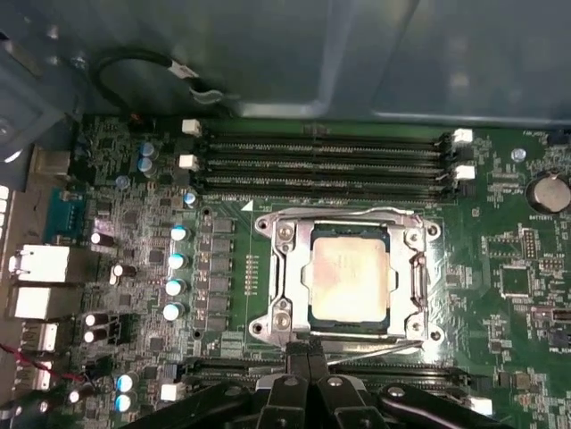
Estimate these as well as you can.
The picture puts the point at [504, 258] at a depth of 19.3 cm.
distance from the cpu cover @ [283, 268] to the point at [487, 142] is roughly 14.0 cm
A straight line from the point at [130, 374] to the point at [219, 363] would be 4.6 cm long.
